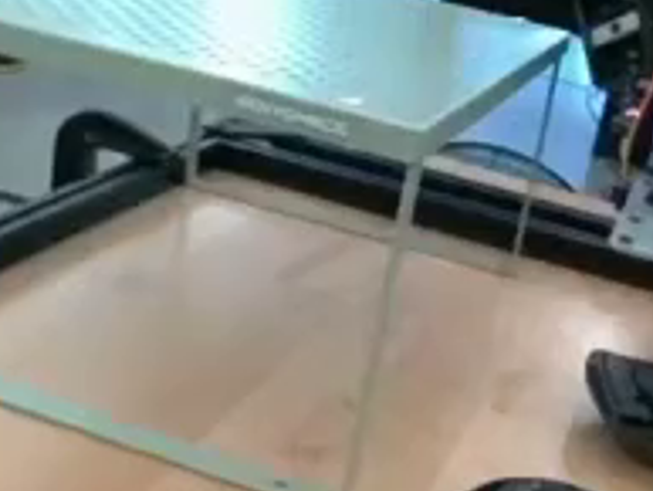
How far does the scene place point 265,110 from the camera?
1.225 feet

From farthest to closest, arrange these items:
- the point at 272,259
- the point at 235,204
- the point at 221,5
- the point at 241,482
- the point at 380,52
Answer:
the point at 235,204 → the point at 272,259 → the point at 221,5 → the point at 380,52 → the point at 241,482

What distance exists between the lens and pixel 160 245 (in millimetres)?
629

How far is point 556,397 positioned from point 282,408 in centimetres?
14.3

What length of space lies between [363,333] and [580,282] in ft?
0.622

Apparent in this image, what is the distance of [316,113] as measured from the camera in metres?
0.368

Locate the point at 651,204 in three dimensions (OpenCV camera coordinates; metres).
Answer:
(0.238, -0.029, 0.796)

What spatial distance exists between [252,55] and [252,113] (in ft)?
0.178

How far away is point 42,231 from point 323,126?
11.06 inches

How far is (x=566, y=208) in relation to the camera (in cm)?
77.5

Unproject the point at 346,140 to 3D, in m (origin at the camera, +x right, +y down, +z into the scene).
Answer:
(0.007, -0.034, 0.366)

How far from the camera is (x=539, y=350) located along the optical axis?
58.3 cm

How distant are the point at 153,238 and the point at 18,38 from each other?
24.8 centimetres

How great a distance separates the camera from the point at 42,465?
412 millimetres

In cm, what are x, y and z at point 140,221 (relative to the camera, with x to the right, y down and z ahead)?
(-10.9, -1.3, 65.8)

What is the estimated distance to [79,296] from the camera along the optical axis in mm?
551

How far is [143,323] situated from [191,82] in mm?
187

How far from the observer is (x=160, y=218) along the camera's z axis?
66.9cm

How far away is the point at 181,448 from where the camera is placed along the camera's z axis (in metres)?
0.436

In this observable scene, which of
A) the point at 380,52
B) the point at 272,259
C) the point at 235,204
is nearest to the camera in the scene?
the point at 380,52

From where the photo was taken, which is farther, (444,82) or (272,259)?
(272,259)
